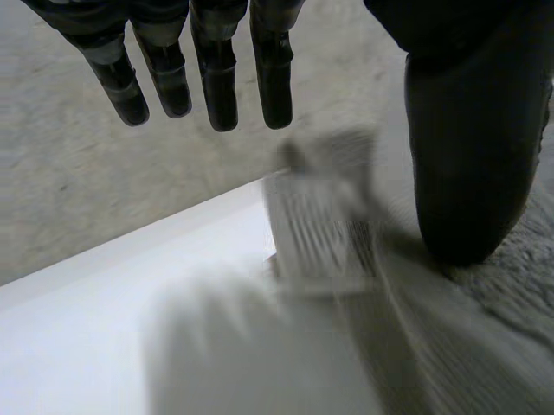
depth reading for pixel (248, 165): 24 in.
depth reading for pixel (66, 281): 17 in.
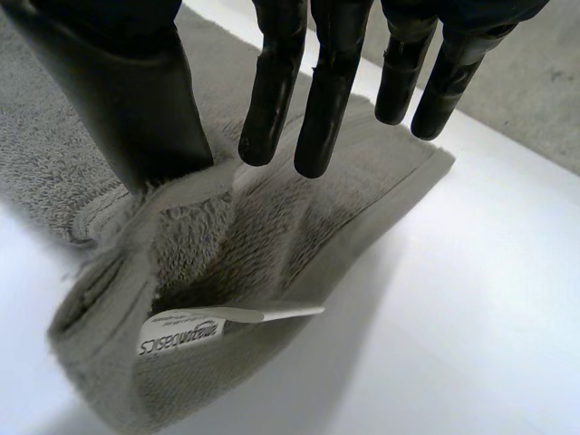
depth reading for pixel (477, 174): 19 in.
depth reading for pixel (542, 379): 12 in.
